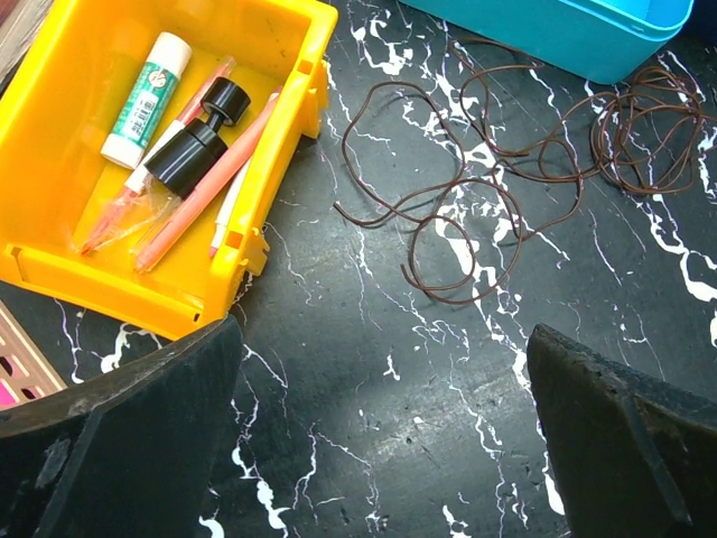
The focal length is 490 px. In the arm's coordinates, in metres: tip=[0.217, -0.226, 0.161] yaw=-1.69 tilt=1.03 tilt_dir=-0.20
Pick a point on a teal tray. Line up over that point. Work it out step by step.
Teal tray: pixel (573, 34)
Spot straight below the gripper: (350, 338)
Error right in the image: about 0.131 m
Error up in the image: about 0.186 m
Image right, in the arm's axes = (cos(yaw), sin(yaw)) = (cos(-1.69), sin(-1.69)) = (-0.119, -0.993)
Image up, in the arm's axes = (-sin(yaw), cos(yaw)) = (0.993, -0.119)
Move = error right * image right + error up * image up = 0.131 * (-0.119, -0.993) + 0.186 * (0.993, -0.119) = (0.169, -0.152) m
Target = tip + move = (0.217, -0.226) + (0.169, -0.152) = (0.386, -0.378) m
Length of the move = sqrt(0.169^2 + (-0.152)^2) = 0.227 m
Lined up to begin with (within 0.02 m)? 0.227 >= 0.02, so no
